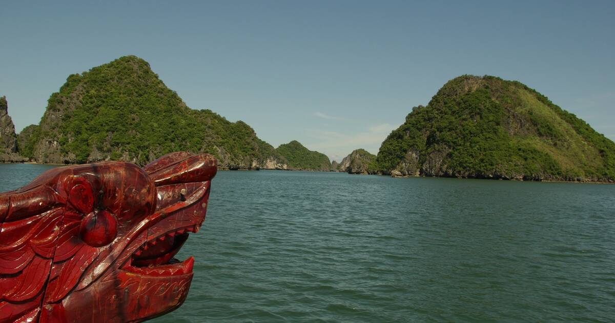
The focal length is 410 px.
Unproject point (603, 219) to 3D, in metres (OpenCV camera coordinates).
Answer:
(19.31, 3.76, 26.75)

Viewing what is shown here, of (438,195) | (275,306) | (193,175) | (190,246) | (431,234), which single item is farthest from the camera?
(438,195)

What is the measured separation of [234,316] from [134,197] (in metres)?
5.99

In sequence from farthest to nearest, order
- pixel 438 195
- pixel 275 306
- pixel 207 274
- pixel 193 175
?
pixel 438 195
pixel 207 274
pixel 275 306
pixel 193 175

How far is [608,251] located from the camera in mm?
15227

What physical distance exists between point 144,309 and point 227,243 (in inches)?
467

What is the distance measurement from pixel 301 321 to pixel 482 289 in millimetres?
4879

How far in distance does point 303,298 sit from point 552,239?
45.1 ft

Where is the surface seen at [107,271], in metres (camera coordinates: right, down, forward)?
(-0.84, 0.47, 1.73)

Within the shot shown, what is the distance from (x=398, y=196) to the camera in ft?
137

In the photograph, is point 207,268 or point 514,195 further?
point 514,195

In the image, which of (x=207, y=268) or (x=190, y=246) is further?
(x=190, y=246)

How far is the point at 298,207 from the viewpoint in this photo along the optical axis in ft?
88.3

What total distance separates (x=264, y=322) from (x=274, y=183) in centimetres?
6105

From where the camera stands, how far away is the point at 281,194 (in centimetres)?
3969

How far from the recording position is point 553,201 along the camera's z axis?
133 feet

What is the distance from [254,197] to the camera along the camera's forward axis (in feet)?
112

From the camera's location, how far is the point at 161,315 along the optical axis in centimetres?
192

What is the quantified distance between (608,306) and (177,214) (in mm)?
10322

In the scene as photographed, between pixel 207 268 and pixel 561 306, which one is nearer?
pixel 561 306

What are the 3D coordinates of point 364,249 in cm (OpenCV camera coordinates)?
(186, 290, 1347)

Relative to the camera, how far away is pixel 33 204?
154 cm

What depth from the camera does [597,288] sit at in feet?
33.4
